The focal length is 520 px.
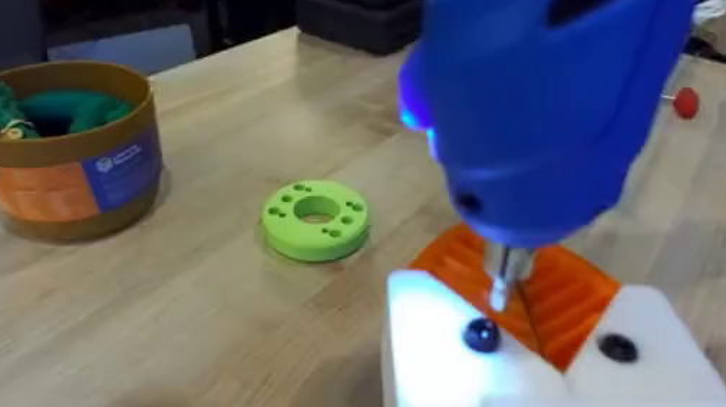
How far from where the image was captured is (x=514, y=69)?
0.343 feet

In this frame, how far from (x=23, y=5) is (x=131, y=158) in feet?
2.78

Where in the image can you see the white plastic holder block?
(541, 381)

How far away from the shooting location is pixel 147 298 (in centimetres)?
37.1

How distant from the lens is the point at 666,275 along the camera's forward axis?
0.42m

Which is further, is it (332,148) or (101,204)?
(332,148)

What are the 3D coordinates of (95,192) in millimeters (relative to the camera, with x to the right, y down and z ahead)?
(-198, -8, 387)

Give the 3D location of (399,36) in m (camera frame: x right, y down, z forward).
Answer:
(0.054, -0.244, 0.770)

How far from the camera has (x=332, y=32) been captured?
78.1 cm

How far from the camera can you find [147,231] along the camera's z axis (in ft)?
1.40

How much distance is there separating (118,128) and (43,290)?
0.417 feet

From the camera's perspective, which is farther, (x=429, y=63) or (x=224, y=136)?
(x=224, y=136)

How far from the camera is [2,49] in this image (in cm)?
104.4

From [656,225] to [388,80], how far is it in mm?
368

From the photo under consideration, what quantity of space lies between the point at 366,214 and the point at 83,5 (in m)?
1.47

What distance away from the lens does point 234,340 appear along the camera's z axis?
1.133ft

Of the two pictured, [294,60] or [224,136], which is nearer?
[224,136]

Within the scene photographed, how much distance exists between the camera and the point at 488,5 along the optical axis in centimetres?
10.5
